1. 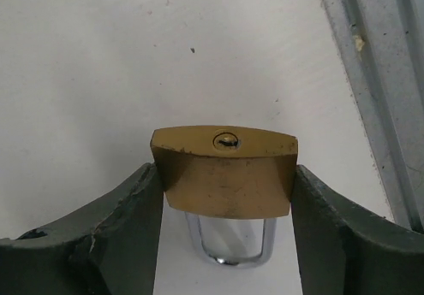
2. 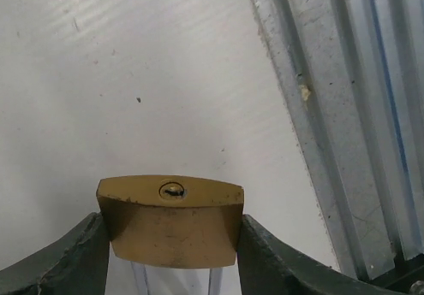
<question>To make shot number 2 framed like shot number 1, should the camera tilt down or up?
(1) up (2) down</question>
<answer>(2)</answer>
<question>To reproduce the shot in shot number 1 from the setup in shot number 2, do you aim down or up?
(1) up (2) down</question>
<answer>(2)</answer>
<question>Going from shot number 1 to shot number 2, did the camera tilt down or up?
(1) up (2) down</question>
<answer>(1)</answer>
